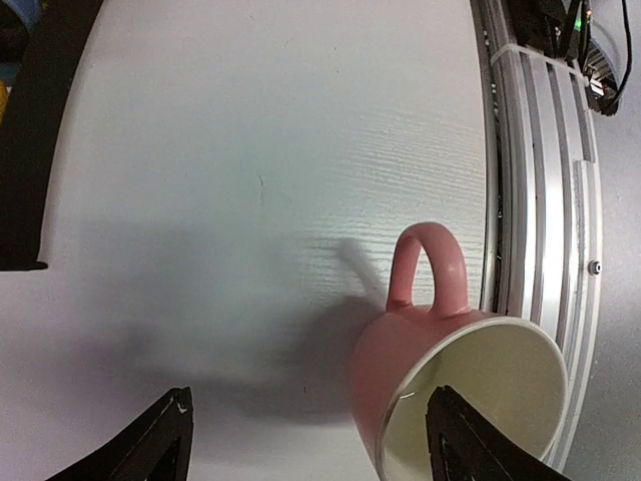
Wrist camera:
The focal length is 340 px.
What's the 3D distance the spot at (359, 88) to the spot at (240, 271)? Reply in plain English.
It comes to 5.3 inches.

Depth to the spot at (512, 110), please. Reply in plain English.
Close to 8.4 inches.

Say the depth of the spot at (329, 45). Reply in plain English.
8.1 inches from the camera.

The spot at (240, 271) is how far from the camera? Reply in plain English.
The depth is 7.5 inches.

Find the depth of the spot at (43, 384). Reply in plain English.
Somewhere near 6.8 inches.

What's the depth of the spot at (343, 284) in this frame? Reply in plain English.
Roughly 7.7 inches from the viewpoint.

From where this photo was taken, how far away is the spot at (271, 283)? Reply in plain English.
I'd say 7.6 inches.

